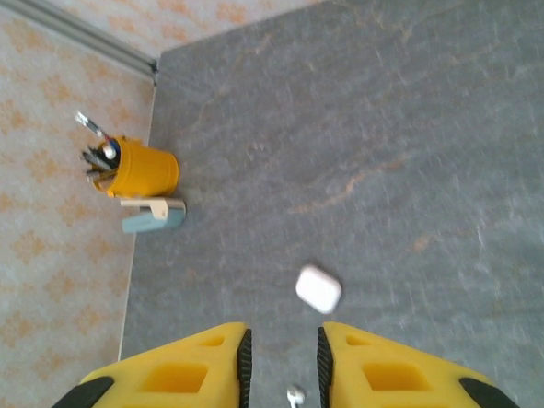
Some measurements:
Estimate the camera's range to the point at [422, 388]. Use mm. 62 millimeters
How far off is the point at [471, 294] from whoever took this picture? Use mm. 366 millimeters
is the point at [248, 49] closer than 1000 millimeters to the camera yes
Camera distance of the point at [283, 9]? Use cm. 56 centimeters
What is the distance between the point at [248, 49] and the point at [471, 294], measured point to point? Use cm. 49 centimeters
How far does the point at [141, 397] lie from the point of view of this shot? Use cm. 6 centimeters
